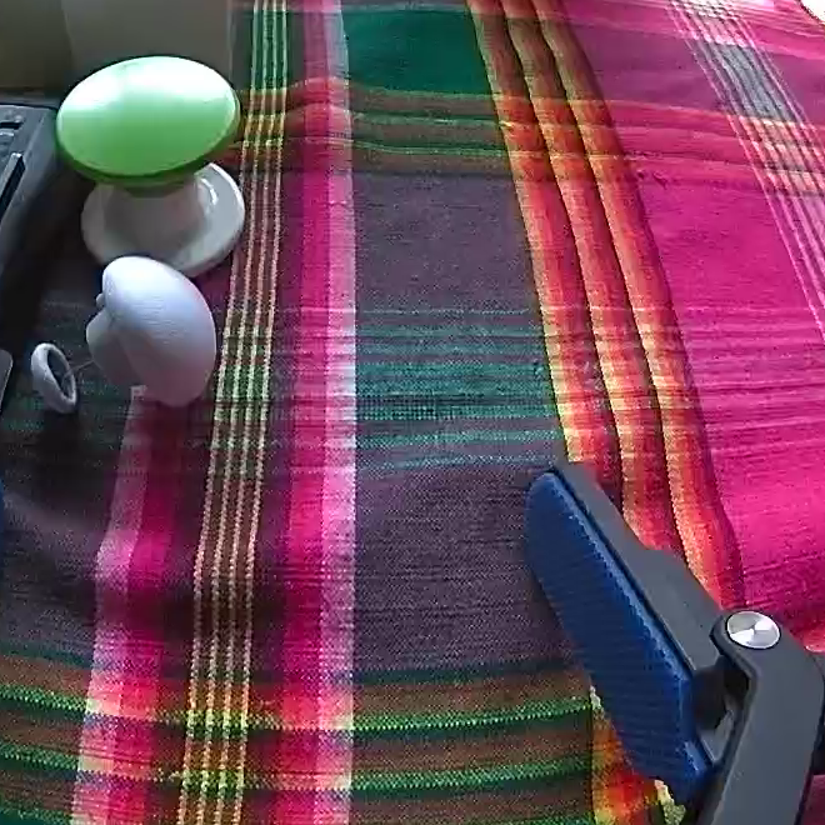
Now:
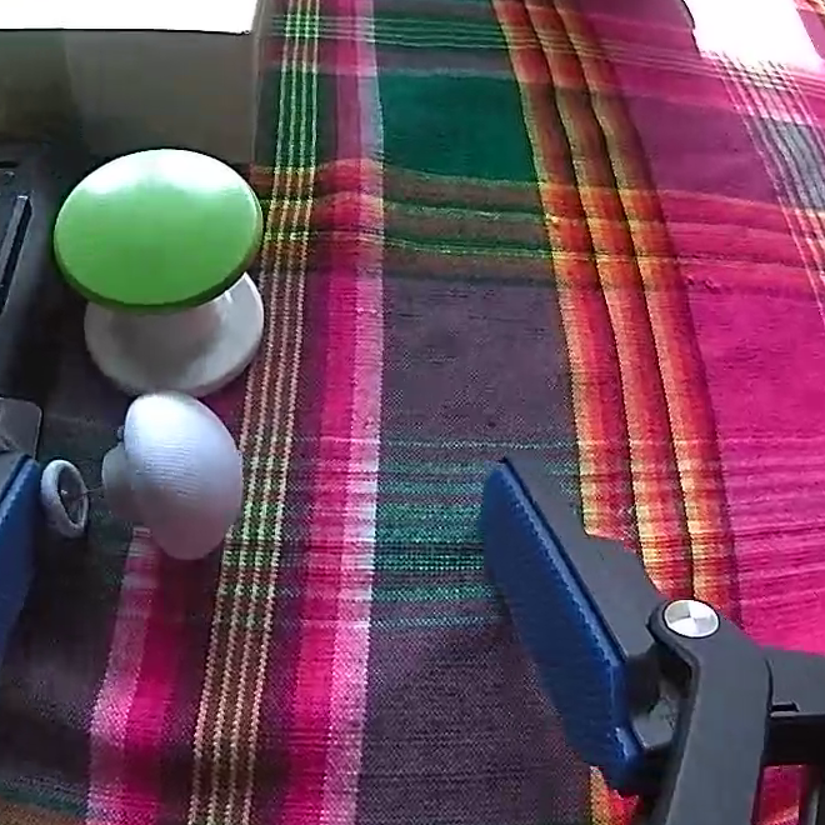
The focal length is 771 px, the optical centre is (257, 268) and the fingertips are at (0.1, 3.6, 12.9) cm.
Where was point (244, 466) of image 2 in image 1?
[230, 334]
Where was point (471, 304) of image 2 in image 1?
[434, 195]
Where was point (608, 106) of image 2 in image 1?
[557, 32]
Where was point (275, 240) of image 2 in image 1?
[252, 147]
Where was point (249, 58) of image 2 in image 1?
out of view
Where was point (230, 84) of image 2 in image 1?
[208, 11]
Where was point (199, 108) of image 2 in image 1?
[180, 33]
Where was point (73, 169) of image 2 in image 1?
[66, 88]
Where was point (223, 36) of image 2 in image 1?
out of view
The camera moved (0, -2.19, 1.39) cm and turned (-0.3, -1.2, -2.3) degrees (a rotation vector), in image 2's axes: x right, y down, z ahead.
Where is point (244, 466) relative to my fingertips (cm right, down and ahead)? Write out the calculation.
Match in image 1: (230, 334)
Lens distortion: small
Corrected for the turn = (230, 334) rotated by (0.3, 1.2, 2.3) degrees = (244, 329)
Disparity in y = 329 − 466 = -137 px
Pixels from centre = 329 − 268 = 61 px
Depth = (focal length × move down − pixels from centre × move ahead) / disparity = (771 × (-2.19) − 61 × 1.39) / (-137) = (-1688.49 − 84.79) / (-137) = -1773.28 / (-137) = 12.9 cm
Right of the camera = (x − centre x) × depth / focal length = (244 − 257) × 12.9 / 771 = -0.2 cm
Down from the camera = (y − centre y) × depth / focal length = (466 − 268) × 12.9 / 771 = 3.3 cm
Offset = (right, down, depth) − fingertips = (-0.2, 3.3, 12.9) − (0.1, 3.6, 12.9) = (-0.3, -0.3, 0.0) cm
Between the fingers? yes
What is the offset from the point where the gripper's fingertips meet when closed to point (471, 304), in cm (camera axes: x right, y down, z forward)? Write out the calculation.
Match in image 1: (434, 195)
Lens distortion: small
Corrected for the turn = (434, 195) rotated by (0.3, 1.2, 2.3) degrees = (454, 198)
Disparity in y = 198 − 304 = -106 px
Pixels from centre = 198 − 268 = -70 px
Depth = (focal length × move down − pixels from centre × move ahead) / disparity = (771 × (-2.19) − (-70) × 1.39) / (-106) = (-1688.49 − (-97.3)) / (-106) = -1591.19 / (-106) = 15.0 cm
Right of the camera = (x − centre x) × depth / focal length = (471 − 257) × 15.0 / 771 = 4.2 cm
Down from the camera = (y − centre y) × depth / focal length = (304 − 268) × 15.0 / 771 = 0.7 cm
Offset = (right, down, depth) − fingertips = (4.2, 0.7, 15.0) − (0.1, 3.6, 12.9) = (4.1, -2.9, 2.1) cm
Between the fingers? no
